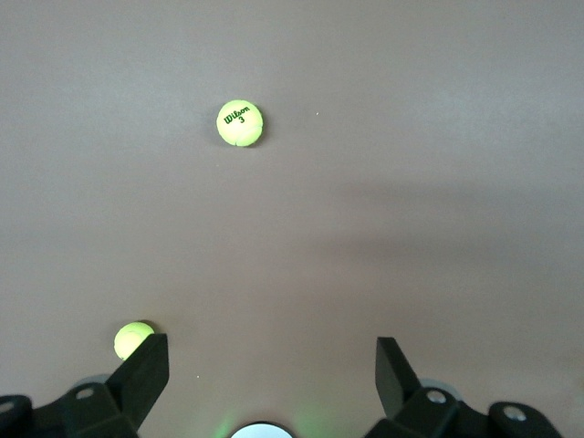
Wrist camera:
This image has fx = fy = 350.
> Give me the fingertip distance to the tennis ball located at (240, 123).
16.2 inches.
